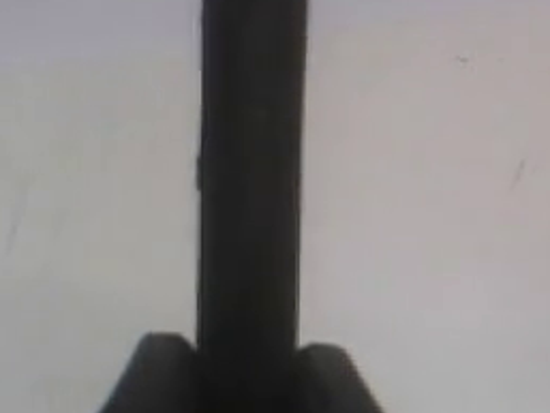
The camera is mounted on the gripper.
Operator: The brush at [255, 48] — depth?
1: 102 millimetres
2: 214 millimetres
3: 451 millimetres
Robot: 1
Operator: Pixel [67, 279] — depth?
1: 350 millimetres
2: 185 millimetres
3: 662 millimetres
Robot: 2
Operator: Pixel [315, 230] — depth?
1: 191 millimetres
2: 114 millimetres
Robot: 1
Operator: Pixel [251, 41] — depth?
1: 102 millimetres
2: 213 millimetres
Robot: 1
